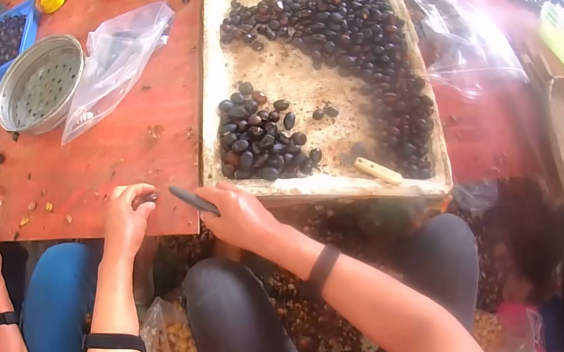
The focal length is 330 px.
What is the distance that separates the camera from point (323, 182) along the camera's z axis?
1.800ft

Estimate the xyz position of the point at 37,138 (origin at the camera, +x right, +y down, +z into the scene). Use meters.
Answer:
(-0.501, -0.104, 0.563)

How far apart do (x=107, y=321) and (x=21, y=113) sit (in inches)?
20.96

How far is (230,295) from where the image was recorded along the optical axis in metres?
0.394

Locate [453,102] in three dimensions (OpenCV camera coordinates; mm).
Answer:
(389, -177, 671)

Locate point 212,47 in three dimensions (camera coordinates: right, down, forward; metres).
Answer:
(-0.125, -0.260, 0.621)

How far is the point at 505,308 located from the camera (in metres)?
0.848

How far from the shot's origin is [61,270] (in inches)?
16.82

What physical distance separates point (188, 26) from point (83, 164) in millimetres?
367

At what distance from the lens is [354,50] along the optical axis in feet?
2.063

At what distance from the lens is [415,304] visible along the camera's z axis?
1.014 feet

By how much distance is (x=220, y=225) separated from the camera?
43.3 cm

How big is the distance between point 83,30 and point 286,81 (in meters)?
0.529

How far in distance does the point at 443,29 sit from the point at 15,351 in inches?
41.78

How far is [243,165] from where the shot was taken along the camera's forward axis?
53.4 cm

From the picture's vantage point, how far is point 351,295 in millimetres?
359
